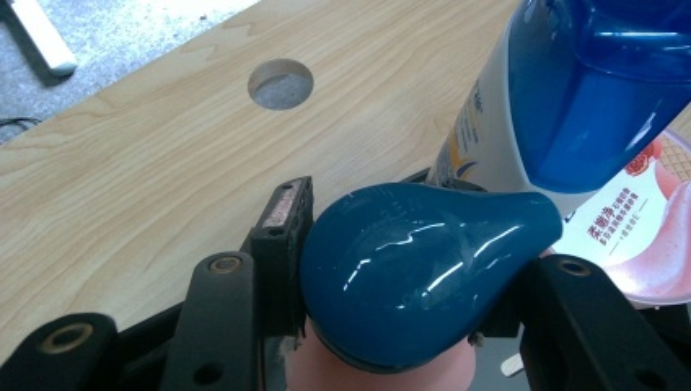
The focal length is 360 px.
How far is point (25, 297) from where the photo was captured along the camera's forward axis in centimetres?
20.4

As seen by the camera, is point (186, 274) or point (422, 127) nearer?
point (186, 274)

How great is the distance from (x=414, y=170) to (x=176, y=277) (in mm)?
165

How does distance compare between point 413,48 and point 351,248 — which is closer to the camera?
point 351,248

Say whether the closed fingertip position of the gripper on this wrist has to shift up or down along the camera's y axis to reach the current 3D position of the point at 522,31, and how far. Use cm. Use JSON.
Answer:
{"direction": "up", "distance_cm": 4.8}

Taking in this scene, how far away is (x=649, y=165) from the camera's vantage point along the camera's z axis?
0.162m

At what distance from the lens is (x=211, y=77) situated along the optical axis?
271 millimetres

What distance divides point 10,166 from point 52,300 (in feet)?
0.343

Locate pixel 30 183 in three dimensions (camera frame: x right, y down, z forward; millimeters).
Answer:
(-210, -8, 233)

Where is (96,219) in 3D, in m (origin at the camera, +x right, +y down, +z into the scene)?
(-0.159, 0.015, 0.224)

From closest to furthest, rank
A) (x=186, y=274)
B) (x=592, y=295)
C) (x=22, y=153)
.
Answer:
(x=592, y=295), (x=186, y=274), (x=22, y=153)

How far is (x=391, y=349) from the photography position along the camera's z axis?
7.2cm

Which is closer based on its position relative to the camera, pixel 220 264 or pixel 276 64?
pixel 220 264

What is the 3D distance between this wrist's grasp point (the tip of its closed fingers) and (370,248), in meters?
0.039

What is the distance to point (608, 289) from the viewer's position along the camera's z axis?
0.065m

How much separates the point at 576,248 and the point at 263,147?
19.2 cm

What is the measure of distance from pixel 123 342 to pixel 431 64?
0.899ft

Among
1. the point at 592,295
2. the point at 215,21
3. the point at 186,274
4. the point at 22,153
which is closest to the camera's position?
the point at 592,295

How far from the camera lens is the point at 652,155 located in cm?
16.4

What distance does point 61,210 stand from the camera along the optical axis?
22.5cm

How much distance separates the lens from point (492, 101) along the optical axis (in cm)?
9.7

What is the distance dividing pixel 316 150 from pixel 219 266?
0.588 feet

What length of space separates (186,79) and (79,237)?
13.4 cm

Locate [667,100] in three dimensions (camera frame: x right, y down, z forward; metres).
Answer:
(0.065, -0.019, 0.071)

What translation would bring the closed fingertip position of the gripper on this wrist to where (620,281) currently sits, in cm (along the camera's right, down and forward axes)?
(10.1, 2.7, 2.8)

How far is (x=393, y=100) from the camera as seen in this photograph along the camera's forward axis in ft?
0.869

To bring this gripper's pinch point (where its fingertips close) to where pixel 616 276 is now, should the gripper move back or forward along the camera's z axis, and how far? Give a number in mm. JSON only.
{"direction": "forward", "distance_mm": 29}
